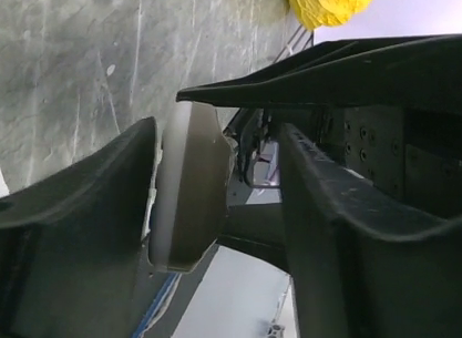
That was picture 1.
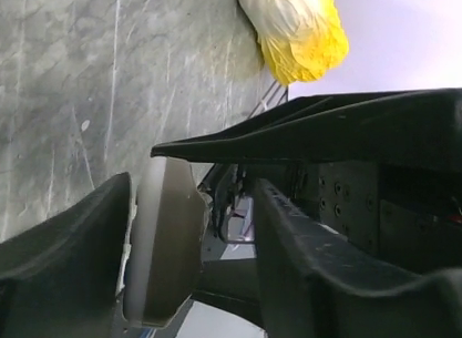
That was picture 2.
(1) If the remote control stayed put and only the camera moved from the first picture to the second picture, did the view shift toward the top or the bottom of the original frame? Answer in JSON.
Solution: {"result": "the top"}
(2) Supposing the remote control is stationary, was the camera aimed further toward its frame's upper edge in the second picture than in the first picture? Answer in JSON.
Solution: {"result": "yes"}
